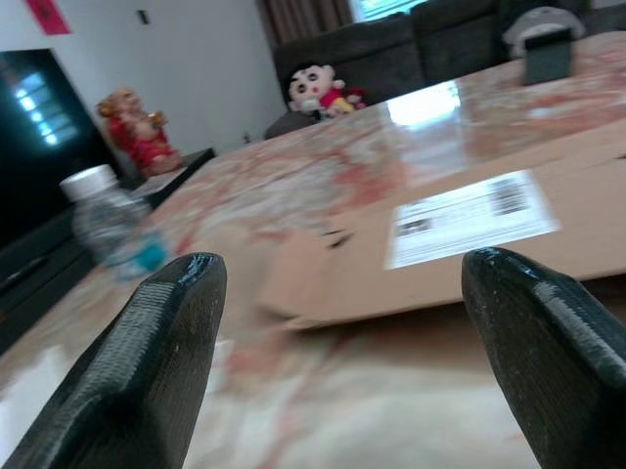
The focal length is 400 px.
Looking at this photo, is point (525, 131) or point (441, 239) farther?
point (525, 131)

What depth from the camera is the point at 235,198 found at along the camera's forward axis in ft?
1.995

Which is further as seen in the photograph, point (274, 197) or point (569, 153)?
point (274, 197)

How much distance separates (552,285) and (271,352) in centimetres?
21.9

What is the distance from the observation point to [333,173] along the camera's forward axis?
55.9 centimetres

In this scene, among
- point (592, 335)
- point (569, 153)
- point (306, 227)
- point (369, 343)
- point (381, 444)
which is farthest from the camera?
point (306, 227)

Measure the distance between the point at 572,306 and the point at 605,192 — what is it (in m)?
0.214

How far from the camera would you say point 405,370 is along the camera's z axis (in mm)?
215

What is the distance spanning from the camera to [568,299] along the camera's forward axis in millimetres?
66

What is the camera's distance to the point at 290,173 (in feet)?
2.066

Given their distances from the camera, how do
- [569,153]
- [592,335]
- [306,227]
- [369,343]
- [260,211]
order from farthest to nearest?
[260,211]
[306,227]
[569,153]
[369,343]
[592,335]

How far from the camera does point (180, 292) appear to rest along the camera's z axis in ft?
0.238

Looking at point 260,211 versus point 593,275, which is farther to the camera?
point 260,211

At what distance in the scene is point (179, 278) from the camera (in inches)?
3.06

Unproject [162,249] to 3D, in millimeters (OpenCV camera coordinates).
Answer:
(-134, 13, 349)

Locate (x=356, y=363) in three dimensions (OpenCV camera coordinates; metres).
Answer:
(0.024, 0.075, 0.231)

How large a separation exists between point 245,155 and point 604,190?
0.717 m

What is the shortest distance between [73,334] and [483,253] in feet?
1.366

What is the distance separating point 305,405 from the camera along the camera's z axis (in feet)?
0.714

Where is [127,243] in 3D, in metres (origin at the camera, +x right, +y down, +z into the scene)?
(-0.155, 0.007, 0.328)

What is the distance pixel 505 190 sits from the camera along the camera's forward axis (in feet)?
0.938

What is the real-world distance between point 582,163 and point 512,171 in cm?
4.7
